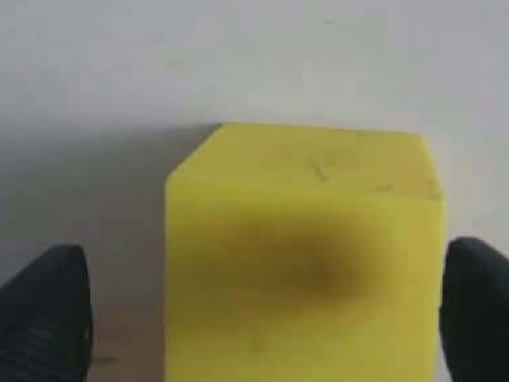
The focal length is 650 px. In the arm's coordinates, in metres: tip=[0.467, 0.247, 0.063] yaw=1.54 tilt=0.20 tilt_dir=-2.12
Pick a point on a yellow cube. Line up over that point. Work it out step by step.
Yellow cube: at (305, 230)
Spot straight below the gripper: (281, 239)
Error right in the picture ≈ 0.005 m
Error up in the picture ≈ 0.002 m
Picture right, in the arm's axes = (cos(yaw), sin(yaw)) = (cos(1.54), sin(1.54)) = (0.031, 1.000)
Picture up, in the arm's axes = (-sin(yaw), cos(yaw)) = (-1.000, 0.031)
Move = error right × picture right + error up × picture up = 0.005 × (0.031, 1.000) + 0.002 × (-1.000, 0.031) = (-0.002, 0.005) m
Target = tip + move = (0.467, 0.247) + (-0.002, 0.005) = (0.465, 0.252) m
Length of the move = √((-0.002)² + 0.005²) = 0.005 m
Lined up before the move (within 0.02 m)? 0.005 < 0.02, so yes
